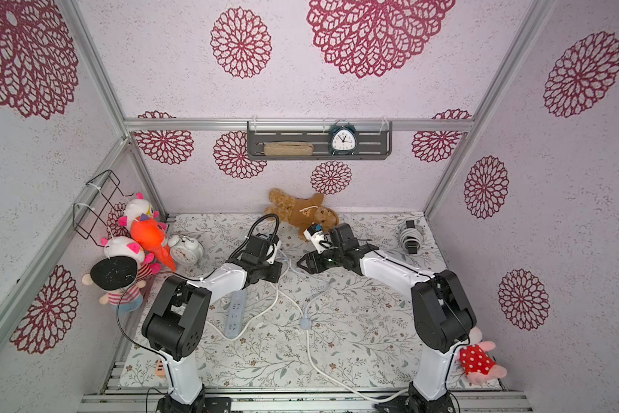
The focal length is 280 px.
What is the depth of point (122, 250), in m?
0.853
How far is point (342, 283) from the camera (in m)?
1.022
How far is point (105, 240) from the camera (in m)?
0.862
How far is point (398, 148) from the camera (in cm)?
104.7
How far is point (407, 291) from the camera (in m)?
0.568
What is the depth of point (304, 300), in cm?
97.3
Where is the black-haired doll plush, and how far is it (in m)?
(117, 275), 0.778 m
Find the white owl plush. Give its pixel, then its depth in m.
(139, 206), 0.970 m
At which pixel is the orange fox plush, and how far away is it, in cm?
(143, 229), 88.2 cm
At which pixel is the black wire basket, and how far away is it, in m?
(100, 195), 0.802 m
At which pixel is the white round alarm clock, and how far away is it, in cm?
(186, 251), 98.9 cm
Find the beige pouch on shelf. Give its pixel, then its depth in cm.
(273, 148), 89.8 cm
